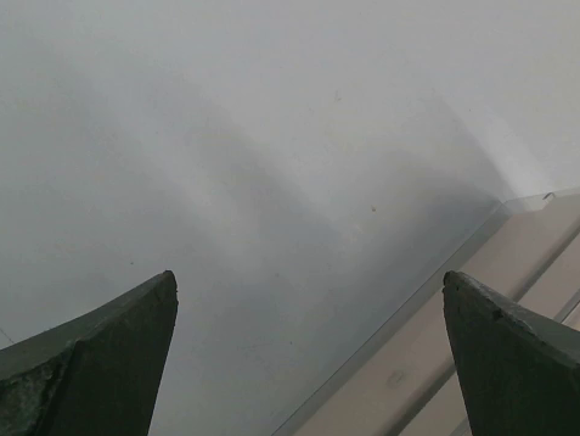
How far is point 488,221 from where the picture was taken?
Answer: Somewhere near 0.238 meters.
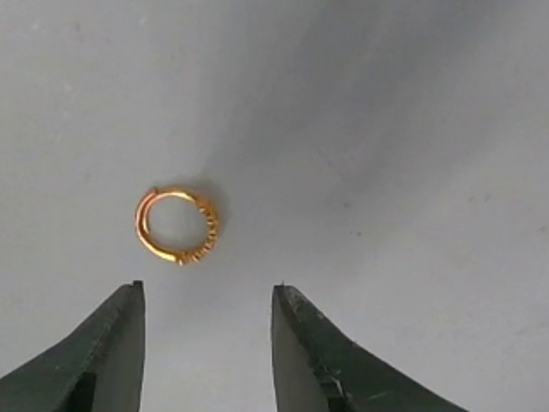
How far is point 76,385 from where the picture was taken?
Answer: Somewhere near 0.086 meters.
